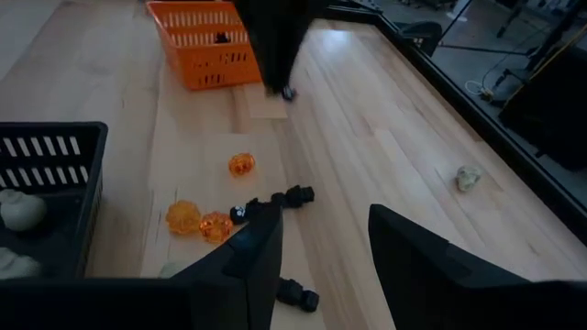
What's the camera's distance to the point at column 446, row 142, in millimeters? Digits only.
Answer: 360
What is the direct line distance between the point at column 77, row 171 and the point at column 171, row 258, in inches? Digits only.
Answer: 3.6
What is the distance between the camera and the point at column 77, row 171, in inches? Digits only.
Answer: 8.1
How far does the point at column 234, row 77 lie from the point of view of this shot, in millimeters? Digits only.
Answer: 345
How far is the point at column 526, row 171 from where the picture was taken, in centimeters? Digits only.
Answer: 33.4
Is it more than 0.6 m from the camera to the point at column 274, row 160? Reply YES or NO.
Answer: NO
